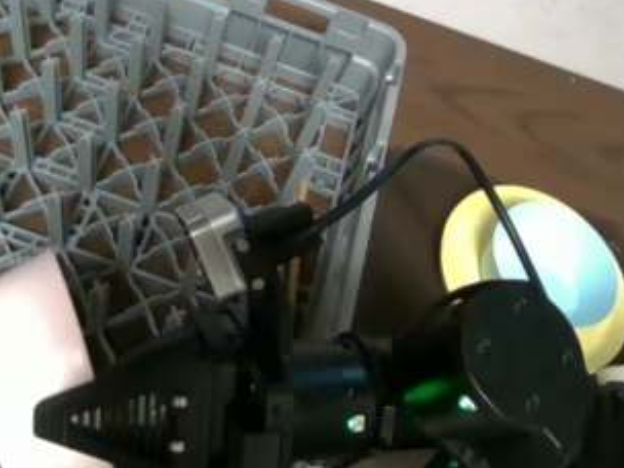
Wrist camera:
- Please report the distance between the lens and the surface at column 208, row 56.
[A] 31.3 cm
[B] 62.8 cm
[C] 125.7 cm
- B
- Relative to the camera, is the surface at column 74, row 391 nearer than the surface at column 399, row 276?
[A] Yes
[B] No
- A
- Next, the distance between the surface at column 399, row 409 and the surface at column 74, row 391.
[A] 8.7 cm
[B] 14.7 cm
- B
